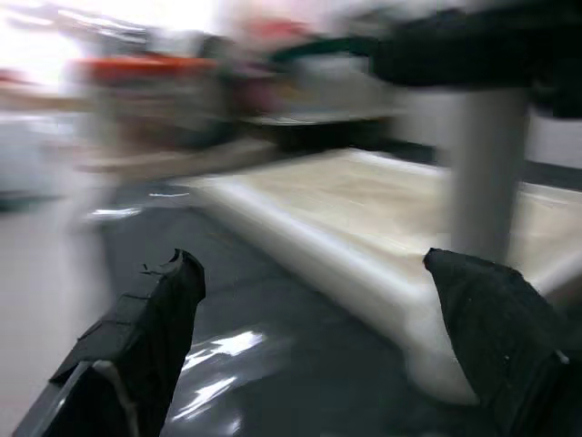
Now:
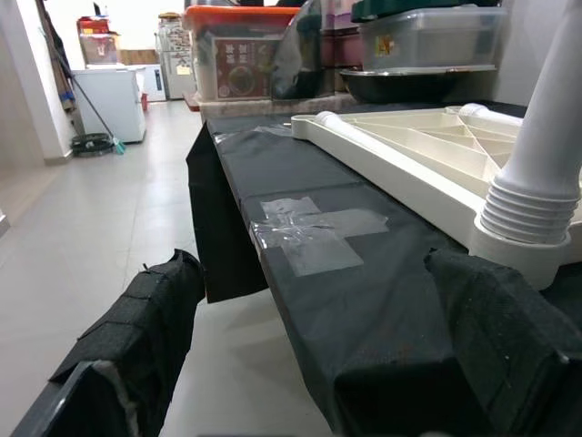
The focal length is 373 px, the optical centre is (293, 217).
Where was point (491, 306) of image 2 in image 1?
on the gripper
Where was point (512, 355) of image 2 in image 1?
on the gripper
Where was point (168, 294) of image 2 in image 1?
on the gripper
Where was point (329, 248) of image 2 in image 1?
hidden
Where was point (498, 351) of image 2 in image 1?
on the gripper
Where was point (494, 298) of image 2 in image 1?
on the gripper
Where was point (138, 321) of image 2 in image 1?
on the gripper
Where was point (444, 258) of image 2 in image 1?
on the gripper
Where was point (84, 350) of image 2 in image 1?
on the gripper
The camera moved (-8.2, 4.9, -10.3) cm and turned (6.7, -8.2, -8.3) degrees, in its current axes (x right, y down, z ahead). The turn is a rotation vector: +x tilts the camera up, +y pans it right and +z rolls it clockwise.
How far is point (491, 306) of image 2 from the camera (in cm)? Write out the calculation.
Same point in image 1: it moves with the camera, so can't triangulate
Depth by eye ~ 7.6 cm
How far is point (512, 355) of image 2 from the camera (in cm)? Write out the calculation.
Same point in image 1: it moves with the camera, so can't triangulate
Depth by eye ~ 6.9 cm
